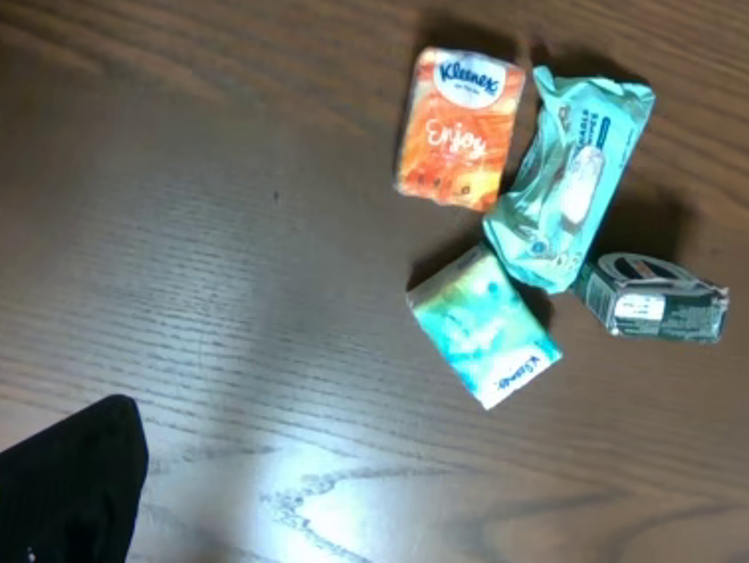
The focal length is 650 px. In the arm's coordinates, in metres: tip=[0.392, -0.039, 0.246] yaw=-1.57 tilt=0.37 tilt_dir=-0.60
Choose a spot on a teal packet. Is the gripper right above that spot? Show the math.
Teal packet: at (545, 217)
Going straight down, the gripper lands at: (346, 198)
Error right in the image: about 0.098 m
Error up in the image: about -0.006 m
Image right, in the arm's axes = (cos(yaw), sin(yaw)) = (cos(-1.57), sin(-1.57)) = (0.001, -1.000)
Image up, in the arm's axes = (-sin(yaw), cos(yaw)) = (1.000, 0.001)
Move = error right * image right + error up * image up = 0.098 * (0.001, -1.000) + (-0.006) * (1.000, 0.001) = (-0.006, -0.098) m
New position = tip + move = (0.392, -0.039) + (-0.006, -0.098) = (0.386, -0.137) m
Distance to move = sqrt((-0.006)^2 + (-0.098)^2) = 0.098 m
Lined up (within 0.02 m)? 0.098 >= 0.02, so no
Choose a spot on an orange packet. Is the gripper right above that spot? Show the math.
Orange packet: at (466, 86)
Going straight down, the gripper lands at: (346, 198)
Error right in the image: about 0.056 m
Error up in the image: about 0.059 m
Image right, in the arm's axes = (cos(yaw), sin(yaw)) = (cos(-1.57), sin(-1.57)) = (0.001, -1.000)
Image up, in the arm's axes = (-sin(yaw), cos(yaw)) = (1.000, 0.001)
Move = error right * image right + error up * image up = 0.056 * (0.001, -1.000) + 0.059 * (1.000, 0.001) = (0.059, -0.056) m
New position = tip + move = (0.392, -0.039) + (0.059, -0.056) = (0.451, -0.095) m
Distance to move = sqrt(0.059^2 + (-0.056)^2) = 0.081 m
Lined up (within 0.02 m)? 0.081 >= 0.02, so no
